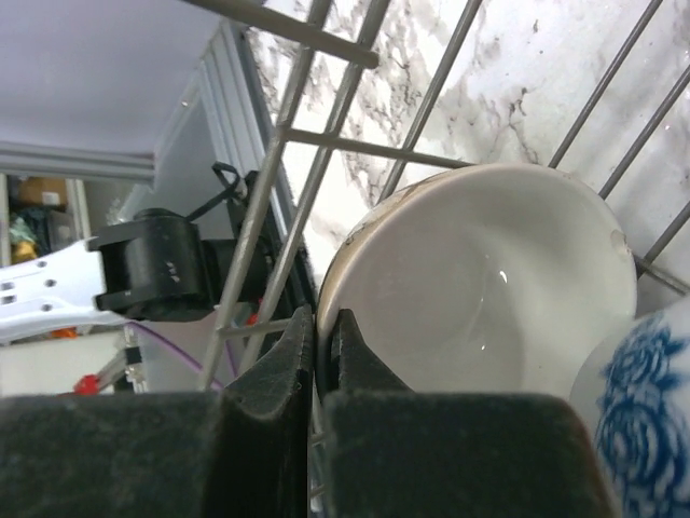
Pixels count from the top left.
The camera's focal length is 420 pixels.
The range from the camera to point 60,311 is 311 mm.
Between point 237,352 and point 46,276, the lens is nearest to point 46,276.
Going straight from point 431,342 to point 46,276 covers 295 mm.
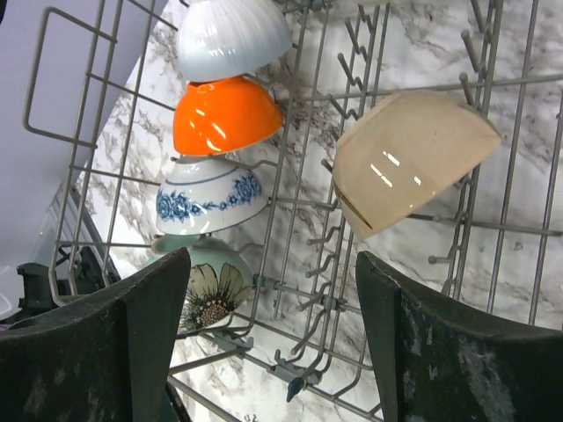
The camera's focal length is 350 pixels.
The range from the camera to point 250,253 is 423 mm.
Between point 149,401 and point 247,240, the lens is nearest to point 149,401.
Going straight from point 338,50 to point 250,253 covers 258 mm.
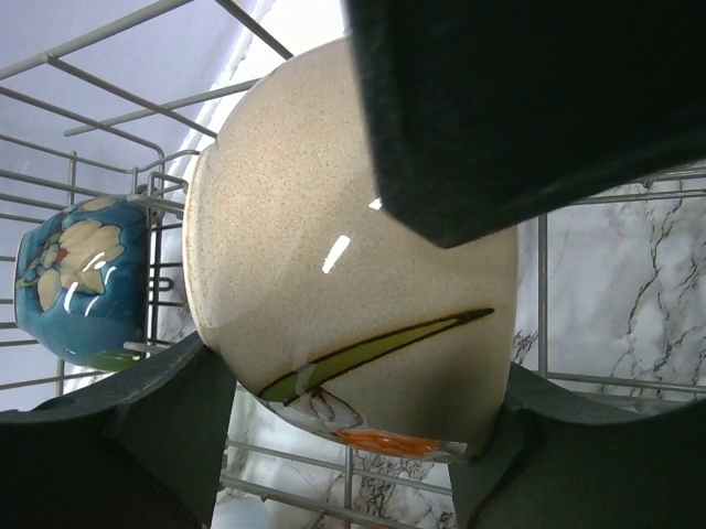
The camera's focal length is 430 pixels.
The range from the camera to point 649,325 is 227 mm.
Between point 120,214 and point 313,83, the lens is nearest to point 313,83.
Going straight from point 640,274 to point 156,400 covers 243 mm.
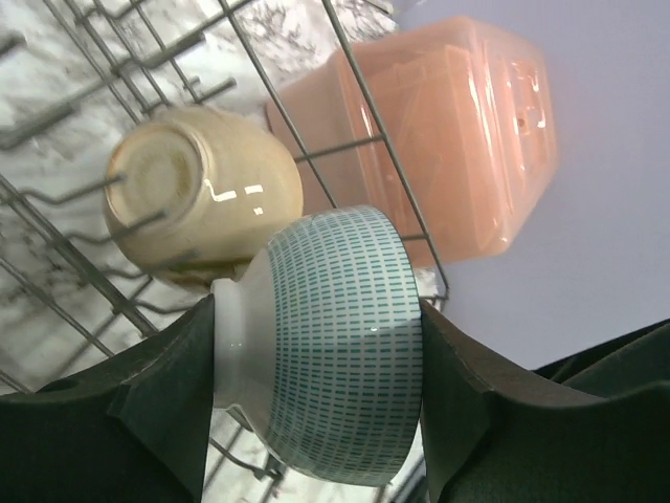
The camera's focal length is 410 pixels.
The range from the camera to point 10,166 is 242 mm.
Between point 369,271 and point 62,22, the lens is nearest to point 369,271.
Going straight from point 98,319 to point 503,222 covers 315 mm.
